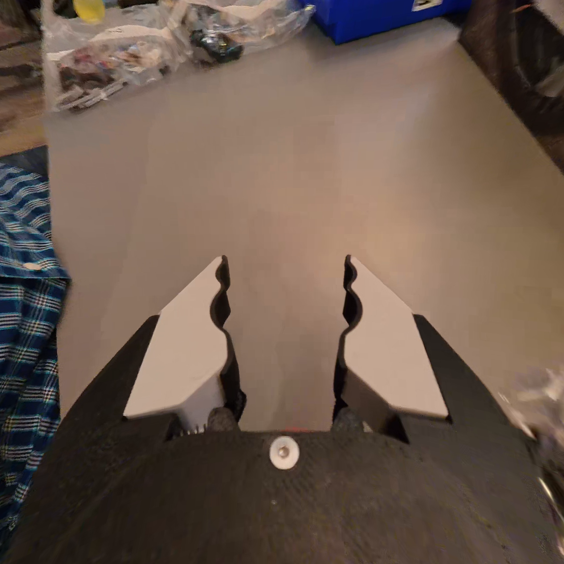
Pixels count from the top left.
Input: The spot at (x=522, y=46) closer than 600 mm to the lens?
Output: Yep.
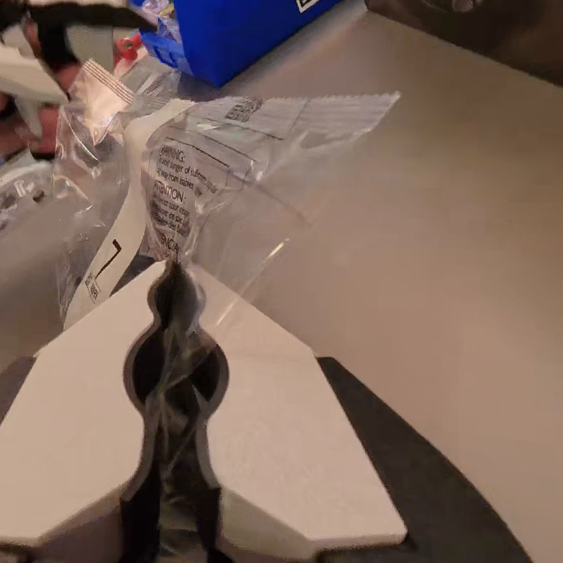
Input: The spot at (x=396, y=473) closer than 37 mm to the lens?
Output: Nope.
